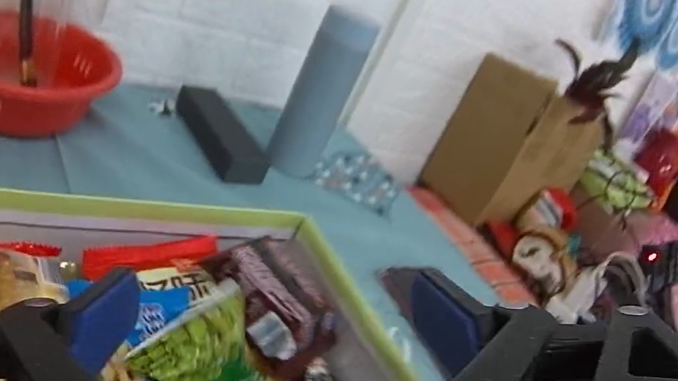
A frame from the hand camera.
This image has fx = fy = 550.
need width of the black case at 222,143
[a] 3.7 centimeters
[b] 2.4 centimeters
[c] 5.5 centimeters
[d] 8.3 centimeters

c

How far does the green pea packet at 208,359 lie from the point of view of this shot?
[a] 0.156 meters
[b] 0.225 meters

b

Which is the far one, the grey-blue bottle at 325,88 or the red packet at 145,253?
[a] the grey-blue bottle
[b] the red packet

a

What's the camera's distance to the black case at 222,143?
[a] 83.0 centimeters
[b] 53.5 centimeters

b

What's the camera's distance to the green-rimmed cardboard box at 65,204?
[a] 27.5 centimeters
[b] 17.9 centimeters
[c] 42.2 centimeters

a

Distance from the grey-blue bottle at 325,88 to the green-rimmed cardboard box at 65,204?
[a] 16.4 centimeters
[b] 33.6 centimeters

b

